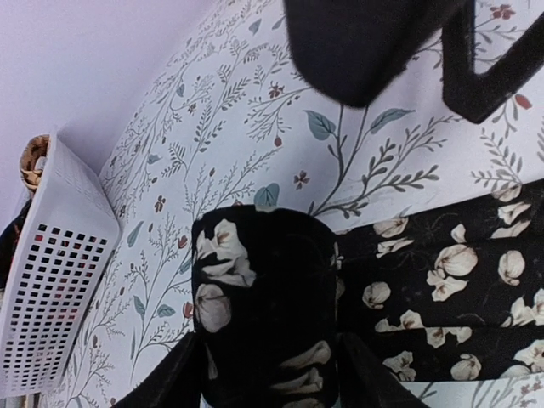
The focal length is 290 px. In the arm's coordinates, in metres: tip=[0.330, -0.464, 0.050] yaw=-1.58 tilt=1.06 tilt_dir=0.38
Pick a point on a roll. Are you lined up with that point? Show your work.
Roll: pixel (263, 298)
Where the gripper would land if it went straight down: (270, 346)
Error right in the image ≈ 0.016 m (measured in the arm's xy plane; from this camera angle, the point appears left of the landing spot)
Error up in the image ≈ 0.013 m
Image right, in the arm's axes = (cos(yaw), sin(yaw)) = (cos(-1.58), sin(-1.58)) = (-0.009, -1.000)
Image up, in the arm's axes = (-sin(yaw), cos(yaw)) = (1.000, -0.009)
Move = error right × image right + error up × image up = 0.016 × (-0.009, -1.000) + 0.013 × (1.000, -0.009) = (0.013, -0.016) m
Goal = tip + move = (0.330, -0.464) + (0.013, -0.016) = (0.343, -0.480) m
Length of the move = √(0.013² + (-0.016)²) = 0.021 m
Lined up (within 0.02 m)? 0.021 ≥ 0.02, so no
